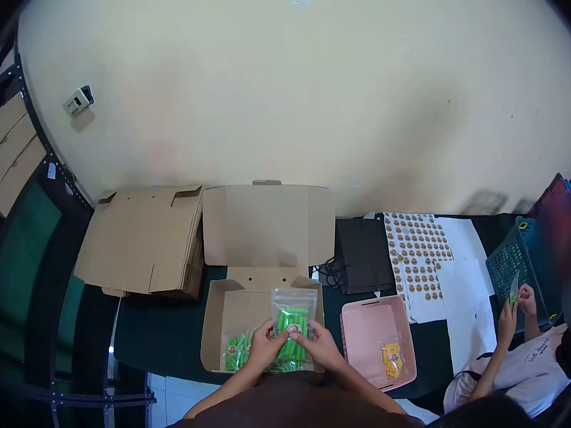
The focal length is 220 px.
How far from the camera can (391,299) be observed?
0.679 meters

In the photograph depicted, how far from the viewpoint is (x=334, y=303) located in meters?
0.694

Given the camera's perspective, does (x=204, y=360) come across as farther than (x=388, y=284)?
No

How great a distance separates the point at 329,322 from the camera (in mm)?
659

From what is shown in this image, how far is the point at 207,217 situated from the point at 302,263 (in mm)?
386

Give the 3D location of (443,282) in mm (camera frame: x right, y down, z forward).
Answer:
(661, 283, 709)

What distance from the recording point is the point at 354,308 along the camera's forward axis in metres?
0.646

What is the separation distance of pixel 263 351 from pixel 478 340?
2.851 feet

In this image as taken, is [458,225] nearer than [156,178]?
No

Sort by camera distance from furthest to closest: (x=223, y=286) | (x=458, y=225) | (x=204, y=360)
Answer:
(x=458, y=225)
(x=223, y=286)
(x=204, y=360)

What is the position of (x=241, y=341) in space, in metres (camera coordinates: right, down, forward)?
(-0.140, 0.400, 0.593)

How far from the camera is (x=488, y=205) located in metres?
0.885

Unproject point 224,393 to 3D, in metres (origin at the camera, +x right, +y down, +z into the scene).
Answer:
(-0.123, 0.357, 0.313)

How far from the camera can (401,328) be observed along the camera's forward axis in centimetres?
60.0

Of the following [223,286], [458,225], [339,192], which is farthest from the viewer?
[458,225]

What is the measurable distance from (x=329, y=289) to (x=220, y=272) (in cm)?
40.7

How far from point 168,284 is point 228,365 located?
1.052ft

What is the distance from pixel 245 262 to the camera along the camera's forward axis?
789 millimetres

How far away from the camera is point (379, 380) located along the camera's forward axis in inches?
20.27

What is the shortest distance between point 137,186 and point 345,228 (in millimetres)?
855

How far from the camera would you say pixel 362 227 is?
0.885 metres

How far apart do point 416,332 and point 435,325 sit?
0.337 ft
